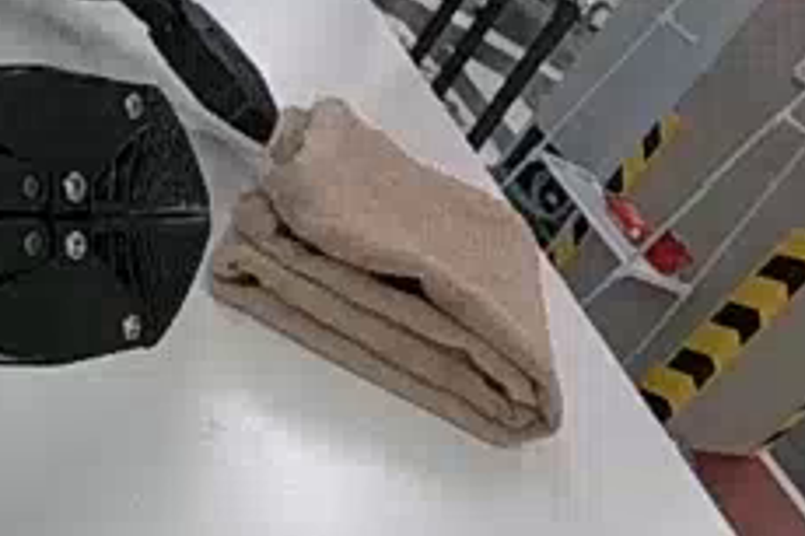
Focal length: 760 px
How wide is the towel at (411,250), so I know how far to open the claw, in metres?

roughly 0.165 metres

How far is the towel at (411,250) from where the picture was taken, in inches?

roughly 14.4 inches

